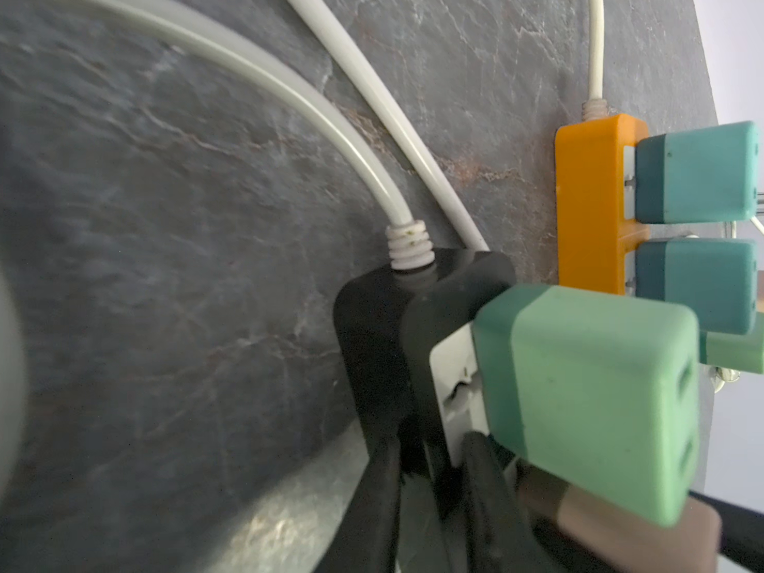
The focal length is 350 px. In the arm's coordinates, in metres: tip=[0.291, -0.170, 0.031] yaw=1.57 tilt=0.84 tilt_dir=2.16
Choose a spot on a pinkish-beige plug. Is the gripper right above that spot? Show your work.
Pinkish-beige plug: pixel (634, 533)
Spot straight below the gripper: (419, 459)
Offset right in the image ≈ 0.031 m
Offset up in the image ≈ -0.012 m
Image right, in the arm's axes = (cos(yaw), sin(yaw)) = (cos(1.57), sin(1.57)) = (0.001, 1.000)
Image up, in the arm's axes = (-sin(yaw), cos(yaw)) = (-1.000, 0.001)
Move = offset right · image right + offset up · image up = 0.031 · (0.001, 1.000) + (-0.012) · (-1.000, 0.001) = (0.012, 0.031) m
New position = tip + move = (0.291, -0.170) + (0.012, 0.031) = (0.303, -0.139) m
Length of the move = √(0.012² + 0.031²) = 0.033 m
Lined up (within 0.02 m)? 0.033 ≥ 0.02, so no
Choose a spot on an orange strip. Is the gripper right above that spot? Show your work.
Orange strip: pixel (591, 195)
Spot straight below the gripper: (419, 459)
Offset right in the image ≈ 0.120 m
Offset up in the image ≈ 0.076 m
Image right, in the arm's axes = (cos(yaw), sin(yaw)) = (cos(1.57), sin(1.57)) = (0.001, 1.000)
Image up, in the arm's axes = (-sin(yaw), cos(yaw)) = (-1.000, 0.001)
Move = offset right · image right + offset up · image up = 0.120 · (0.001, 1.000) + 0.076 · (-1.000, 0.001) = (-0.076, 0.120) m
New position = tip + move = (0.291, -0.170) + (-0.076, 0.120) = (0.215, -0.050) m
Length of the move = √((-0.076)² + 0.120²) = 0.142 m
Lined up (within 0.02 m)? 0.142 ≥ 0.02, so no
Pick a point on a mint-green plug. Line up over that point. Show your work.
Mint-green plug: pixel (591, 399)
Spot straight below the gripper: (419, 459)
Offset right in the image ≈ 0.012 m
Offset up in the image ≈ 0.024 m
Image right, in the arm's axes = (cos(yaw), sin(yaw)) = (cos(1.57), sin(1.57)) = (0.001, 1.000)
Image up, in the arm's axes = (-sin(yaw), cos(yaw)) = (-1.000, 0.001)
Move = offset right · image right + offset up · image up = 0.012 · (0.001, 1.000) + 0.024 · (-1.000, 0.001) = (-0.024, 0.012) m
New position = tip + move = (0.291, -0.170) + (-0.024, 0.012) = (0.267, -0.158) m
Length of the move = √((-0.024)² + 0.012²) = 0.027 m
Already lined up (within 0.02 m)? 0.027 ≥ 0.02, so no
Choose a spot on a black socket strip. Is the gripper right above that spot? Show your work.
Black socket strip: pixel (377, 318)
Spot straight below the gripper: (419, 459)
Offset right in the image ≈ -0.011 m
Offset up in the image ≈ 0.037 m
Image right, in the arm's axes = (cos(yaw), sin(yaw)) = (cos(1.57), sin(1.57)) = (0.001, 1.000)
Image up, in the arm's axes = (-sin(yaw), cos(yaw)) = (-1.000, 0.001)
Move = offset right · image right + offset up · image up = -0.011 · (0.001, 1.000) + 0.037 · (-1.000, 0.001) = (-0.037, -0.011) m
New position = tip + move = (0.291, -0.170) + (-0.037, -0.011) = (0.254, -0.181) m
Length of the move = √((-0.037)² + (-0.011)²) = 0.039 m
Lined up (within 0.02 m)? 0.039 ≥ 0.02, so no
